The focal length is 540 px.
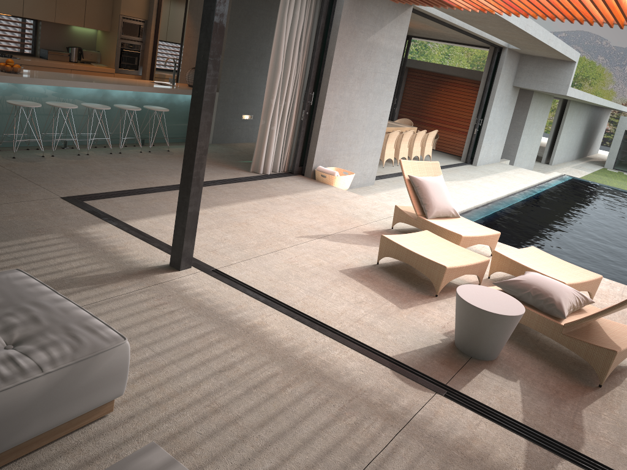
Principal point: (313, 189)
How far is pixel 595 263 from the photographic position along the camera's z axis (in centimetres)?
779

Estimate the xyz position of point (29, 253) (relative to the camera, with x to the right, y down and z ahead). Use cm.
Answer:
(-210, 47, 400)

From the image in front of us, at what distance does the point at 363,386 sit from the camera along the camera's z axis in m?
3.14

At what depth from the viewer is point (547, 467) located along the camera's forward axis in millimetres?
2743

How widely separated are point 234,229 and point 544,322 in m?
2.94

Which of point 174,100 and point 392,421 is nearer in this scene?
point 392,421

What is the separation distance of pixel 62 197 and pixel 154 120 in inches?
134

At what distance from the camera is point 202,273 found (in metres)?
4.23

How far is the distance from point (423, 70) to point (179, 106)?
39.0 ft

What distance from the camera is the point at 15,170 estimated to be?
19.3 ft

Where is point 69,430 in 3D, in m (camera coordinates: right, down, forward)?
(-1.06, 1.05, 2.35)

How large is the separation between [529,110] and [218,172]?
13.9 m

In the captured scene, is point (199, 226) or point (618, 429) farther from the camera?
point (199, 226)

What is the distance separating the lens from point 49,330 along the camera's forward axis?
2.39 m

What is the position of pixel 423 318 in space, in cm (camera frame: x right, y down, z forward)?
(86, 101, 422)

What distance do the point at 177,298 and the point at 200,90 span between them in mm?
1481

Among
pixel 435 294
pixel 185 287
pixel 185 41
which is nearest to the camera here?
pixel 185 287

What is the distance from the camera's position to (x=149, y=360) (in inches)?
118

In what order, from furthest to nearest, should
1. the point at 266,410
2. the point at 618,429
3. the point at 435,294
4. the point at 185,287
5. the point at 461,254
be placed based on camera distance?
the point at 461,254 > the point at 435,294 > the point at 185,287 > the point at 618,429 > the point at 266,410

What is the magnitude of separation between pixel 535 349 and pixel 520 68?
1318 centimetres

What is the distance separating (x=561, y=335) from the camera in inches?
152

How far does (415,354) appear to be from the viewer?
144 inches

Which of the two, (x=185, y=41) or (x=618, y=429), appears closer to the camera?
(x=618, y=429)
